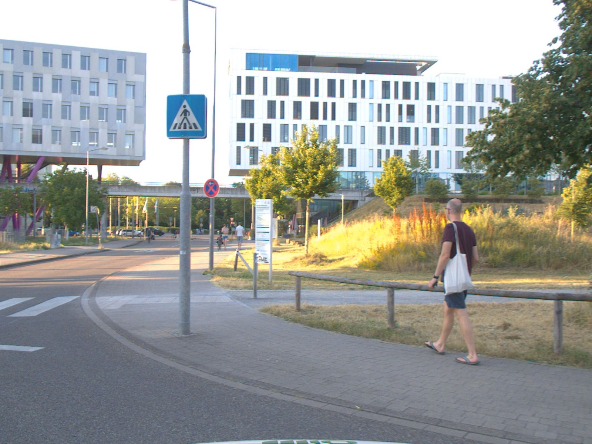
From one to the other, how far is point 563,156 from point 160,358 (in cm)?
652

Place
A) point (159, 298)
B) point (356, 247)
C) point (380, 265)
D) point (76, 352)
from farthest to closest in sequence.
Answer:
point (356, 247), point (380, 265), point (159, 298), point (76, 352)

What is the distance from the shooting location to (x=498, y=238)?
21.2m

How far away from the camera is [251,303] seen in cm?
1218

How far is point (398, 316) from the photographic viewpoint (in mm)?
10383

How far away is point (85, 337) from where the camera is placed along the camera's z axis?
8.71m

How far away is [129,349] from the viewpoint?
25.5 ft

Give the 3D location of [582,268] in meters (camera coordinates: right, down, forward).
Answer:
(9.45, 1.46, 20.04)

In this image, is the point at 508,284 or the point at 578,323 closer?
the point at 578,323

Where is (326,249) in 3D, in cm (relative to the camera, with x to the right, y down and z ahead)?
(147, 126, 2870)

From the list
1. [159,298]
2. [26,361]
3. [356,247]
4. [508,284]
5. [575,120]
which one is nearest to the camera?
[26,361]

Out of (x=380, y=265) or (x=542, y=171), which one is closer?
(x=542, y=171)

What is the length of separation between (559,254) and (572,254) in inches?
18.4

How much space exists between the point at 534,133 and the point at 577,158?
0.95 m

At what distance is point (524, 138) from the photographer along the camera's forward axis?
882 centimetres

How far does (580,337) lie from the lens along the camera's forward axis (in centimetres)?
826

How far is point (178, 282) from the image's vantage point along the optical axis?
16377mm

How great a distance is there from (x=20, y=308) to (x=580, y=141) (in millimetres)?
10752

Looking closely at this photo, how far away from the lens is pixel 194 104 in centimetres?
850

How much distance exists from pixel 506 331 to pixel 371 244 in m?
12.6

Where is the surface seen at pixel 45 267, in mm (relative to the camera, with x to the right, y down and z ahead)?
(-11268, 1964, 26584)

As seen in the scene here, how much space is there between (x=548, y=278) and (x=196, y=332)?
13.0 m

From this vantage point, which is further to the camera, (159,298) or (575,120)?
(159,298)
